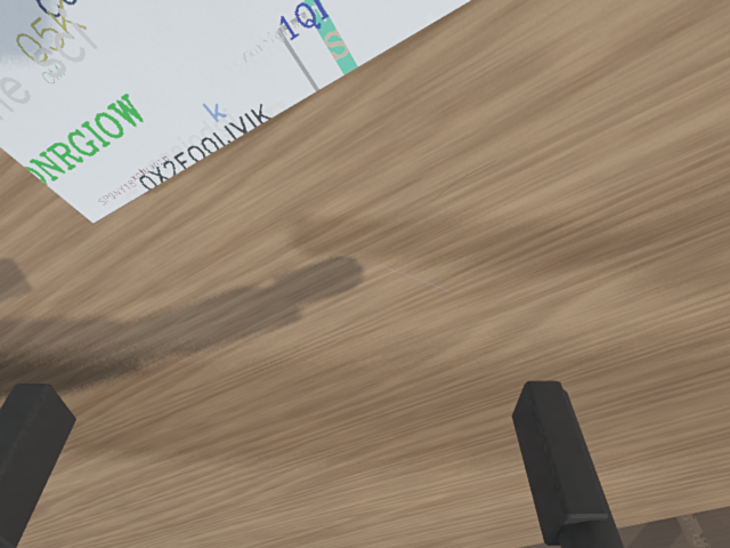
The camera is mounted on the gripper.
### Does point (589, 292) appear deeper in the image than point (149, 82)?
yes

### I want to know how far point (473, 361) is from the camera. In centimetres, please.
20.4 centimeters

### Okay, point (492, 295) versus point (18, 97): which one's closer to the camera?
point (18, 97)

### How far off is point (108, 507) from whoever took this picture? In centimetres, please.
30.7 centimeters

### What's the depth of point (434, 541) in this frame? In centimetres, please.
36.1 centimeters

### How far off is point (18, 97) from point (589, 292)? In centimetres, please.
17.9 centimeters

